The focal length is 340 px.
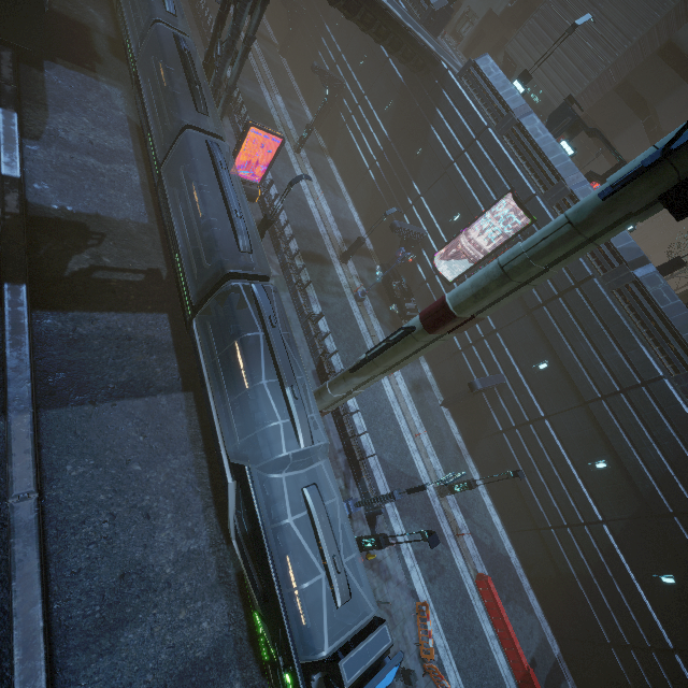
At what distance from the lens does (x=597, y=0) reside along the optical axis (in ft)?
88.4

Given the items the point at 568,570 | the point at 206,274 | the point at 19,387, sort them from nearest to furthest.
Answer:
the point at 19,387, the point at 206,274, the point at 568,570

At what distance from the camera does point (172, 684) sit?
1112 centimetres

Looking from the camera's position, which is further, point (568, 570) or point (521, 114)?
point (521, 114)

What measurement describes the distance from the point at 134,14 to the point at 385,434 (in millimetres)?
30539

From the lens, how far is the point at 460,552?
19.6 m

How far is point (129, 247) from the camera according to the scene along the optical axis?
57.7 ft

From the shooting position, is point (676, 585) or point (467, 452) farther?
point (467, 452)

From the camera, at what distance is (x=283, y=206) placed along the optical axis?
2311cm

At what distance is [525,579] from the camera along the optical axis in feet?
71.1

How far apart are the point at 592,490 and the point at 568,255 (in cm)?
1657

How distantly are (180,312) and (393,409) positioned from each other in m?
13.7

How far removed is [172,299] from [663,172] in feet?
61.1

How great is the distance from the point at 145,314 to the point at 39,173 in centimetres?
862

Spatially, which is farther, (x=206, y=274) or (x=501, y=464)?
(x=501, y=464)

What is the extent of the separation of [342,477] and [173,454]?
7914 mm

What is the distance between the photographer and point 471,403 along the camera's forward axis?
79.7ft

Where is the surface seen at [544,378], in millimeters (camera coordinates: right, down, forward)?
(12112, 2111, 20781)

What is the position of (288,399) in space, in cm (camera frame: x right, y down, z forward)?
(-184, 184, 1143)

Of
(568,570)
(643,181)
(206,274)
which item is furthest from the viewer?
(568,570)

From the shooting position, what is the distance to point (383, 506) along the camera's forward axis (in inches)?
643

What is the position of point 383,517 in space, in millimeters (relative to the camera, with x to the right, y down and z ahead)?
(2009, 8887, 17609)

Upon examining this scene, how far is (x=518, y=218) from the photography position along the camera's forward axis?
21.3m
